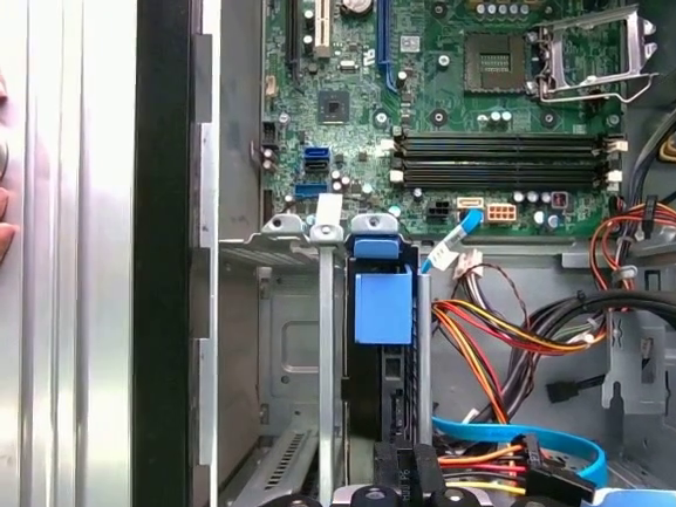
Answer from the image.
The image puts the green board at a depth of 0.32 m.
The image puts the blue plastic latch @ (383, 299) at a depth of 0.17 m.
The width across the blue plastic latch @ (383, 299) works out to 0.02 m.
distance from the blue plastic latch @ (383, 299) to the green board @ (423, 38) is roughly 0.23 m
